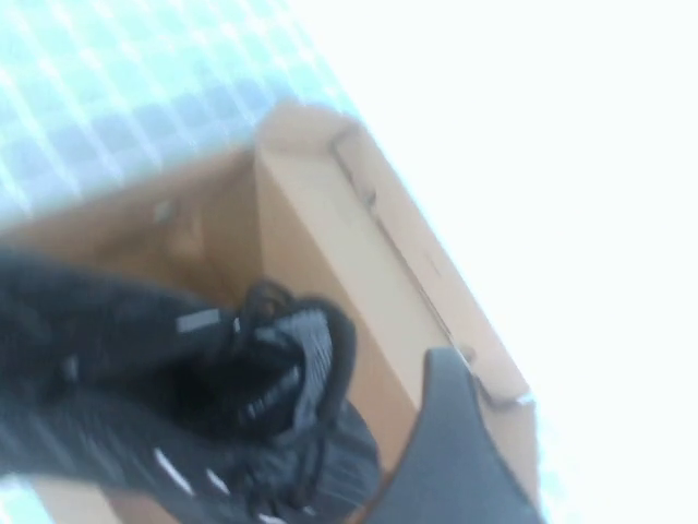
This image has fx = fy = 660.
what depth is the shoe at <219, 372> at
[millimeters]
About 237mm.
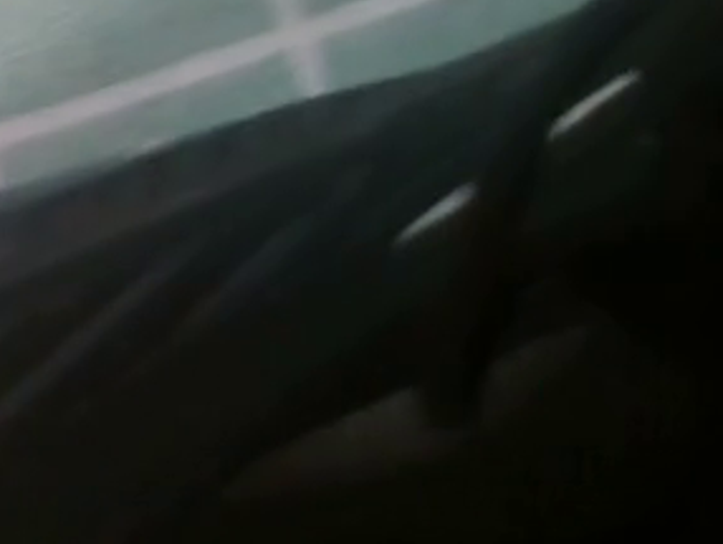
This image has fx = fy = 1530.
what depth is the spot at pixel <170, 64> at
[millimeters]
About 195mm.
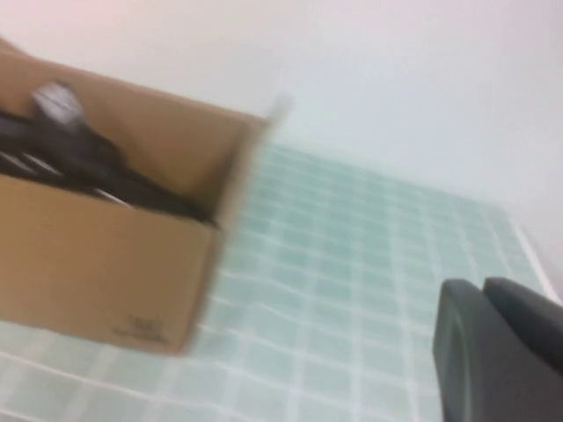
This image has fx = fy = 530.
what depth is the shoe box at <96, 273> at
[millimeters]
About 360mm.
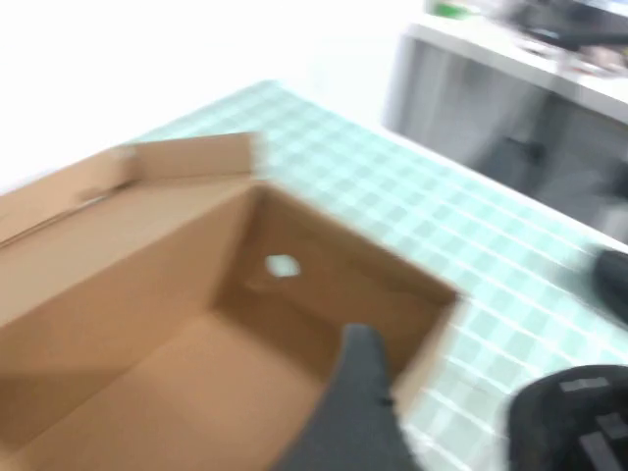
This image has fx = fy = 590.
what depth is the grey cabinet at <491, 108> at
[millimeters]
About 1435mm.
